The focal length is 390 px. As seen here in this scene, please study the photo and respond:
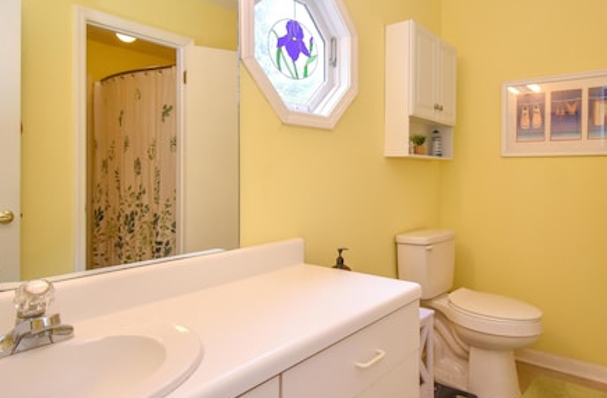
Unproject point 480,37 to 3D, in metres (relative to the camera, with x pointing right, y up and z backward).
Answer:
(1.17, 1.07, -2.42)

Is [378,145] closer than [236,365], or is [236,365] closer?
[236,365]

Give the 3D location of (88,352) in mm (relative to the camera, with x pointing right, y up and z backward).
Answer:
(-437, -317, -881)

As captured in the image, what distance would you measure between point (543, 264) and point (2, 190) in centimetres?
251

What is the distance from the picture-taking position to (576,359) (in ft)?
6.94

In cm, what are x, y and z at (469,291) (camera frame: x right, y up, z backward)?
(98, -54, -219)

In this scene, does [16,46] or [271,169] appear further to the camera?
[271,169]

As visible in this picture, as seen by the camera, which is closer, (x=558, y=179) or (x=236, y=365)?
(x=236, y=365)

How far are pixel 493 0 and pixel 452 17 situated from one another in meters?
0.27

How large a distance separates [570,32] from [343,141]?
1546mm

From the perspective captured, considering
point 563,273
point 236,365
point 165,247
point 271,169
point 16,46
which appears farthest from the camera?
point 563,273

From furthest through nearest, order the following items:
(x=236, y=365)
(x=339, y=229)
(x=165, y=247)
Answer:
(x=339, y=229) > (x=165, y=247) > (x=236, y=365)

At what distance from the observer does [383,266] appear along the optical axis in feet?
6.83

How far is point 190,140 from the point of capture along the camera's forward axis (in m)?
1.33

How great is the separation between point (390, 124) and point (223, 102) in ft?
3.20

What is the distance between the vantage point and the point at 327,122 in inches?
67.1

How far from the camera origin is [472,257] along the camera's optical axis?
2.51 meters

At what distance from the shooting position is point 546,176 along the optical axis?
86.1 inches

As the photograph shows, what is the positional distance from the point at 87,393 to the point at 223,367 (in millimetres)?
341

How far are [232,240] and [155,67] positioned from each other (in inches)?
23.7

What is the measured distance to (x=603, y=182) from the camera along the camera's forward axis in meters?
2.00

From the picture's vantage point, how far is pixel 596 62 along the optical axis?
1994 mm

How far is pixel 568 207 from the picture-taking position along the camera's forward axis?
6.95 feet
